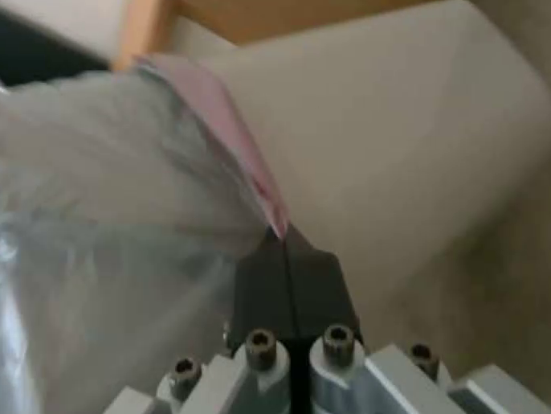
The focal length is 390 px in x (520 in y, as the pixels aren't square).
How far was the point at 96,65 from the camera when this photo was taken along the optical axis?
0.782 meters

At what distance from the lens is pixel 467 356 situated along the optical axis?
496 millimetres

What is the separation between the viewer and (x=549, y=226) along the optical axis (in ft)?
1.453

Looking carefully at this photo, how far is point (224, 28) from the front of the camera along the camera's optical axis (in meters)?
0.315

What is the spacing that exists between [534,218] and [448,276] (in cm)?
11.8

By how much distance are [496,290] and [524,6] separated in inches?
10.87

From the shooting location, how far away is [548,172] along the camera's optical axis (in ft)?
1.491

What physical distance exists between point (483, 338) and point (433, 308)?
0.076m

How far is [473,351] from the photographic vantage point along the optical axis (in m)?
0.491

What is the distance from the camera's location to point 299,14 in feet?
1.217

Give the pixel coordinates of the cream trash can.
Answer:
(389,133)

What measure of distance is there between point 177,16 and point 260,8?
7.8 centimetres

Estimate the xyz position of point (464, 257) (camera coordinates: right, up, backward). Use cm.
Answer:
(24.6, -5.0, -52.2)

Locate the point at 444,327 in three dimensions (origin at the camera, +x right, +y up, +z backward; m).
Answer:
(0.224, -0.120, -0.531)

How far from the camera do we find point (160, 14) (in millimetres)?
290
